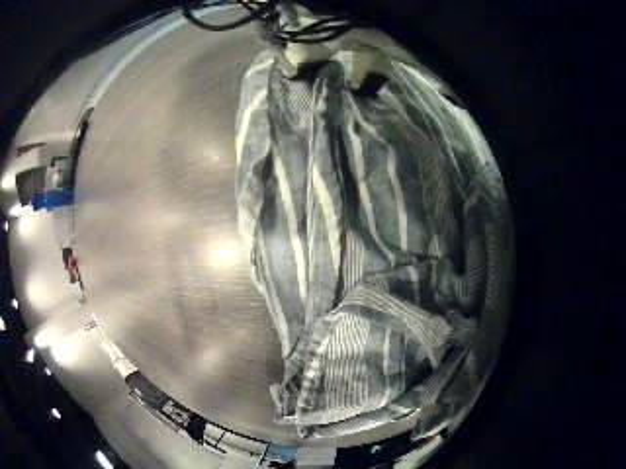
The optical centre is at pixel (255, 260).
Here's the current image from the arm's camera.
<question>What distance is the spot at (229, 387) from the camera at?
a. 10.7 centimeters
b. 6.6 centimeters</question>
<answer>a</answer>
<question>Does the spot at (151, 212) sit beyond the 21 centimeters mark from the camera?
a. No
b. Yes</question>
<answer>a</answer>
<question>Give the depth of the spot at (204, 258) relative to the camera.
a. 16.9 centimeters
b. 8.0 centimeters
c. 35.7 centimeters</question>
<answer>b</answer>
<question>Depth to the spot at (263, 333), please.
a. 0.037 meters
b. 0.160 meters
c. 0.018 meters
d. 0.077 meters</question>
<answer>d</answer>
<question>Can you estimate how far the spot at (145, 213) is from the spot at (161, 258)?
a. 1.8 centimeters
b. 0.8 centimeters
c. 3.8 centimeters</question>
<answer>c</answer>
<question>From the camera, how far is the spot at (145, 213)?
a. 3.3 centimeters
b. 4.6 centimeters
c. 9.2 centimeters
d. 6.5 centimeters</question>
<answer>c</answer>
